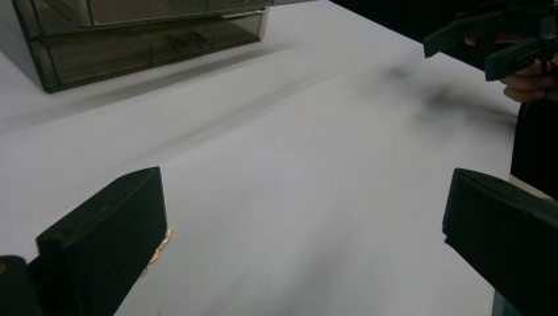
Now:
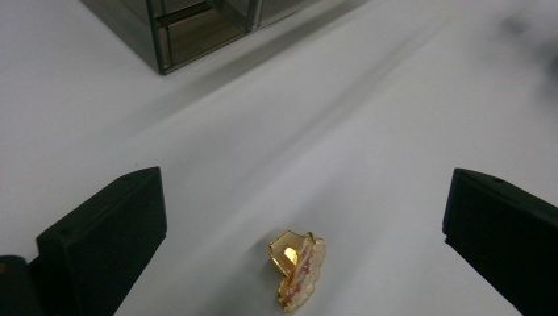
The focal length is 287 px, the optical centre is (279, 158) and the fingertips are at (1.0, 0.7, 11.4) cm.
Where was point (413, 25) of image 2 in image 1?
[310, 70]
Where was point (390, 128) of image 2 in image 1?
[271, 140]
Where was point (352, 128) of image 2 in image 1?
[231, 139]
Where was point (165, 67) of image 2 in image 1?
[50, 86]
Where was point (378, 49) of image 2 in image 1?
[274, 84]
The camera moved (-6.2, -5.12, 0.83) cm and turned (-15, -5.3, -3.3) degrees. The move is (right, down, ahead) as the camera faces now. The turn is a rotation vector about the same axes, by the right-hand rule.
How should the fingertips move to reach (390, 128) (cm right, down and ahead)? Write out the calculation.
Same point in image 1: (271, 140)
Lens distortion: small
Corrected for the turn = (271, 140) rotated by (15, 5.3, 3.3) degrees = (301, 62)
Shift in x = 301 − 390 = -89 px
Pixels from centre = 301 − 279 = 22 px
Depth = (focal length × move right − pixels from centre × move ahead) ÷ shift = (287 × (-6.2) − 22 × 0.83) ÷ (-89) = (-1779.4 − 18.26) ÷ (-89) = -1797.66 ÷ (-89) = 20.2 cm
Right of the camera = (x − centre x) × depth ÷ focal length = (390 − 279) × 20.2 ÷ 287 = 7.8 cm
Down from the camera = (y − centre y) × depth ÷ focal length = (128 − 158) × 20.2 ÷ 287 = -2.1 cm
From the fingertips = (right, down, depth) − fingertips = (7.8, -2.1, 20.2) − (1.0, 0.7, 11.4) = (6.8, -2.8, 8.8) cm
Between the fingers? no
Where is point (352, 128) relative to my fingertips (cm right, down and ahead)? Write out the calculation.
Same point in image 1: (231, 139)
Lens distortion: small
Corrected for the turn = (231, 139) rotated by (15, 5.3, 3.3) degrees = (260, 59)
Shift in x = 260 − 352 = -92 px
Pixels from centre = 260 − 279 = -19 px
Depth = (focal length × move right − pixels from centre × move ahead) ÷ shift = (287 × (-6.2) − (-19) × 0.83) ÷ (-92) = (-1779.4 − (-15.77)) ÷ (-92) = -1763.63 ÷ (-92) = 19.2 cm
Right of the camera = (x − centre x) × depth ÷ focal length = (352 − 279) × 19.2 ÷ 287 = 4.9 cm
Down from the camera = (y − centre y) × depth ÷ focal length = (128 − 158) × 19.2 ÷ 287 = -2.0 cm
From the fingertips = (right, down, depth) − fingertips = (4.9, -2.0, 19.2) − (1.0, 0.7, 11.4) = (3.9, -2.7, 7.8) cm
Between the fingers? no
